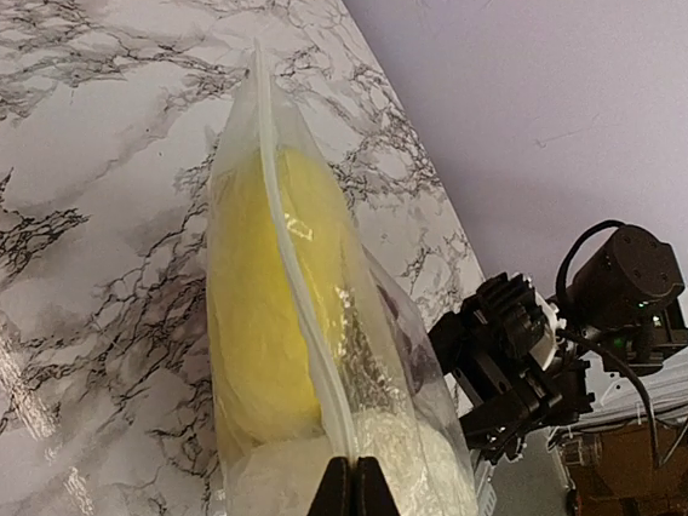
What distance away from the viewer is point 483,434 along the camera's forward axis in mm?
228

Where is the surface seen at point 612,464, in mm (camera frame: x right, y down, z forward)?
(1656, 1276, 1928)

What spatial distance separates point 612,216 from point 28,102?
0.751m

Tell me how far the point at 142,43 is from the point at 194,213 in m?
0.160

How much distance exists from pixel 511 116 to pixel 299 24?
1.194ft

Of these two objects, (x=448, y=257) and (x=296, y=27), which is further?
(x=448, y=257)

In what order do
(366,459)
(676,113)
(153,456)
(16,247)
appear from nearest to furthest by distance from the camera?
(366,459), (16,247), (153,456), (676,113)

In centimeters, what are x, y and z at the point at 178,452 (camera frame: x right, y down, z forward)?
(-9.9, 11.6, 21.3)

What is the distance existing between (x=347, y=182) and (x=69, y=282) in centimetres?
31.0

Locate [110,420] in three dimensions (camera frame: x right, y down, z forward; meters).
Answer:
(-0.129, 0.090, 0.189)

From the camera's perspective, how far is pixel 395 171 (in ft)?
1.785

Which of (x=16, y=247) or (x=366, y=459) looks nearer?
(x=366, y=459)

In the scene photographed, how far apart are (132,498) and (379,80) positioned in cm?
63.2

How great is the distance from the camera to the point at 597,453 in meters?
0.723

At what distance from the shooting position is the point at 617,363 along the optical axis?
0.271 meters

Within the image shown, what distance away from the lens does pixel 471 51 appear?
23.52 inches

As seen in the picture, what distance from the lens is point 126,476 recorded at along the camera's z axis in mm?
183

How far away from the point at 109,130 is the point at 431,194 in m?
0.477

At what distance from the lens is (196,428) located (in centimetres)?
22.7

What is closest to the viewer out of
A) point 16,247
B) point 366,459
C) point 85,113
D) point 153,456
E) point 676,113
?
point 366,459

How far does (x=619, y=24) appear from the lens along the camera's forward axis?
0.463 metres

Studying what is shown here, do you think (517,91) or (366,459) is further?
(517,91)

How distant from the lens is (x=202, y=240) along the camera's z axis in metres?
0.278
